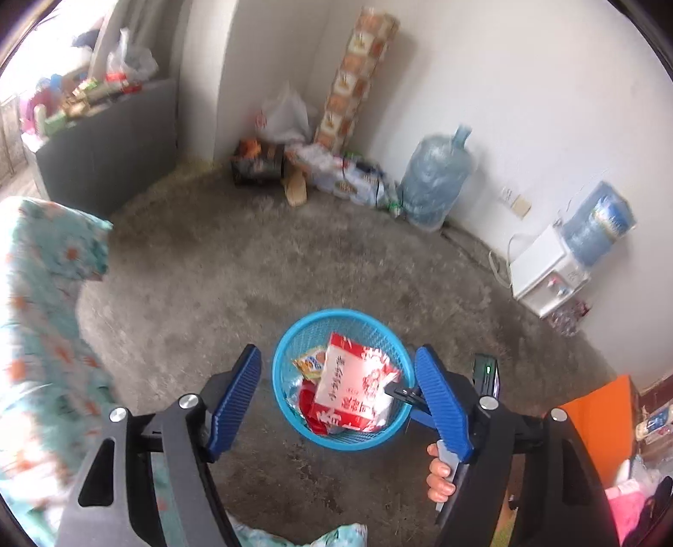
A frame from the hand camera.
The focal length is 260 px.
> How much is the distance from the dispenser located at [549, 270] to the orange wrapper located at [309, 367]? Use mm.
~1102mm
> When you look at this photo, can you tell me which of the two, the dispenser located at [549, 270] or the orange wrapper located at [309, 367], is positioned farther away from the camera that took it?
The dispenser, it's more distant.
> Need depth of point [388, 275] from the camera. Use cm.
88.5cm from the camera.
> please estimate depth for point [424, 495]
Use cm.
The depth is 48.3cm.
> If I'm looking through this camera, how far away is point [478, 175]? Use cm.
About 106.5cm from the camera.
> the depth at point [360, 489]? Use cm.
It's about 46.6cm away.
